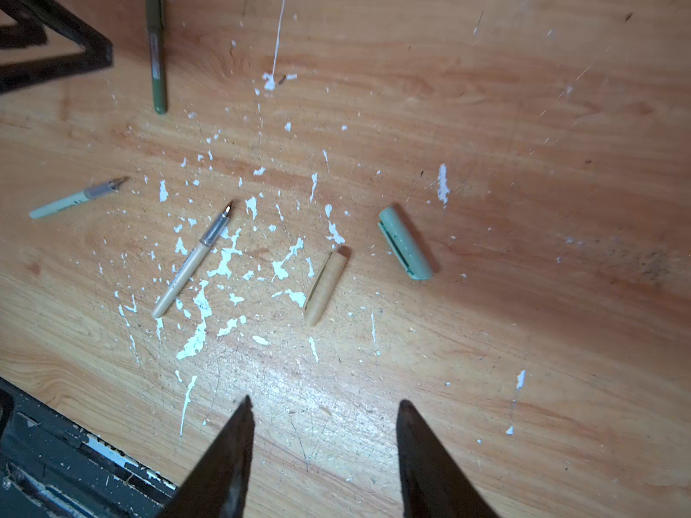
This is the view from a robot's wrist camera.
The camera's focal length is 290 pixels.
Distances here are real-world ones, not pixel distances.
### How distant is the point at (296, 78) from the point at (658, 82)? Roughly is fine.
about 261mm

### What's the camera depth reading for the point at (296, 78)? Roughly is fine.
about 252mm

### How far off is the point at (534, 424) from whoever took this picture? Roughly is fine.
about 209mm

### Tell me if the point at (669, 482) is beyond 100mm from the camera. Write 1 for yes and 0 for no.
1

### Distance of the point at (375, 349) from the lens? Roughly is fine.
about 229mm

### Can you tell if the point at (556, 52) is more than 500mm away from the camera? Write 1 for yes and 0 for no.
0

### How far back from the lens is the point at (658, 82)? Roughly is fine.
about 209mm

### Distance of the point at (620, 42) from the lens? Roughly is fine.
about 213mm

